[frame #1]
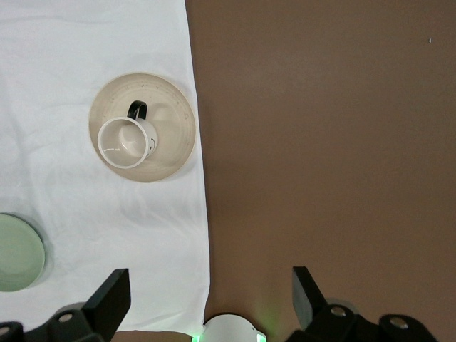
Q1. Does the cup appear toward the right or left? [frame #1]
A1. Left

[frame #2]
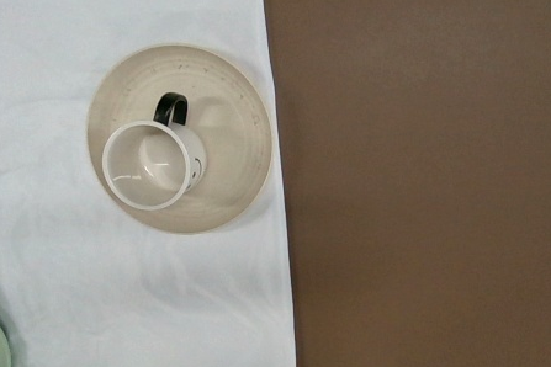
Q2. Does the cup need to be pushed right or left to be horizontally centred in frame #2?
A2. Right

